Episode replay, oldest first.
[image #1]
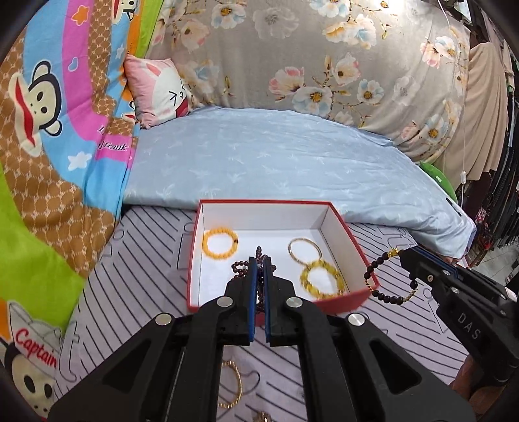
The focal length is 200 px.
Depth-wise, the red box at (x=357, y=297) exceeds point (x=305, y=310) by 14.5 centimetres.
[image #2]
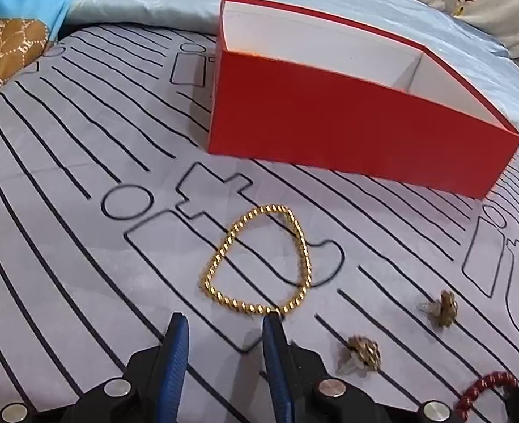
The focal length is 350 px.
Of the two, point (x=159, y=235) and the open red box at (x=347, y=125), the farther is the open red box at (x=347, y=125).
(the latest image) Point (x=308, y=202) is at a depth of 19.4 centimetres.
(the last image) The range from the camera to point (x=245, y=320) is 13.7 centimetres.
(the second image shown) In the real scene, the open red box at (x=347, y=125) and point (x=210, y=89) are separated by 12.4 centimetres, point to point.
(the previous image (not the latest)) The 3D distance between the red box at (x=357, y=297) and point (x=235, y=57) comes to 106.7 centimetres.
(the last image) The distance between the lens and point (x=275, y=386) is 8.7 centimetres.
